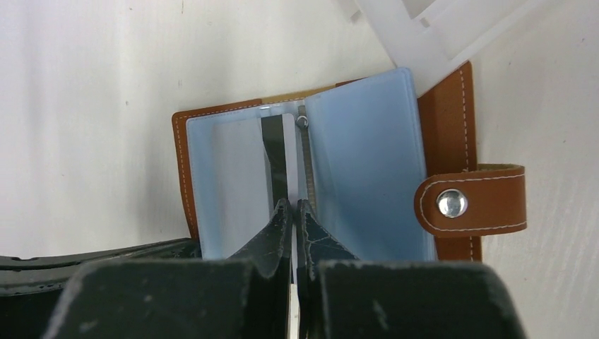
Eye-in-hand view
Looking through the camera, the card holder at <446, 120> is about 0.131 m away.
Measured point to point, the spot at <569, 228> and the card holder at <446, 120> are 0.071 m apart.
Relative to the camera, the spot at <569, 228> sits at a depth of 0.131 m.
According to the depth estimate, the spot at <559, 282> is 0.134 m from the camera.
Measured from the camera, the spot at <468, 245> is 0.137 m away.
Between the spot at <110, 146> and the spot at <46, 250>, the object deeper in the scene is the spot at <46, 250>.
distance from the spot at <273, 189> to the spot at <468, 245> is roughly 0.096 m
